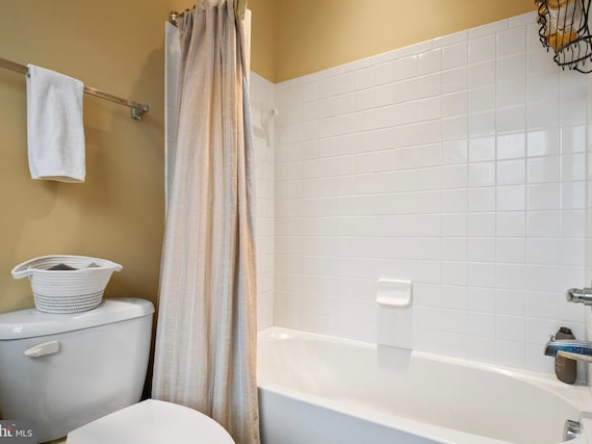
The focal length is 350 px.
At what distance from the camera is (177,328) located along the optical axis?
131cm

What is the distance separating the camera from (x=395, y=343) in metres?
1.79

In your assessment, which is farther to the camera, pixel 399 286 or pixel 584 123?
pixel 399 286

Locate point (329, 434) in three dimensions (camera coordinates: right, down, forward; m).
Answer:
(0.12, 0.75, 1.24)

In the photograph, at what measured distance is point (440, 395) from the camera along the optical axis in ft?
5.34

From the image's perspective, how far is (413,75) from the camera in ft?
5.80

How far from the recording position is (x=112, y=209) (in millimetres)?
1384

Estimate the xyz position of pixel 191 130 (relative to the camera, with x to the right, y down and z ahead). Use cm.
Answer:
(-39, -35, 134)

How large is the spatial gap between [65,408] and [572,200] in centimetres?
195

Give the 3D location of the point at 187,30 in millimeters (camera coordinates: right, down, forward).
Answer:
(-440, -779, 1437)

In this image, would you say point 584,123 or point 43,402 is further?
point 584,123

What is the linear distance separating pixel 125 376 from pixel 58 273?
41 cm

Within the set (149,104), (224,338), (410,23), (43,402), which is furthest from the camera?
(410,23)

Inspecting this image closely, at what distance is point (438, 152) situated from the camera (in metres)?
1.70

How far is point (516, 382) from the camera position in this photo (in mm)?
1456

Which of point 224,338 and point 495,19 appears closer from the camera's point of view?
point 224,338

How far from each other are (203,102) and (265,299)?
1.23 meters

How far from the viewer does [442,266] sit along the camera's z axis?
5.53ft

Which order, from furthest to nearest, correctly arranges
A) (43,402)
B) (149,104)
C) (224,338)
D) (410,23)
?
1. (410,23)
2. (149,104)
3. (224,338)
4. (43,402)

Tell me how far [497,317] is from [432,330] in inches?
11.6

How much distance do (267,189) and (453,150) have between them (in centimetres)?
105

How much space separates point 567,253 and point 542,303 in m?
0.23

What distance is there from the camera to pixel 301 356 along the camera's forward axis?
200cm
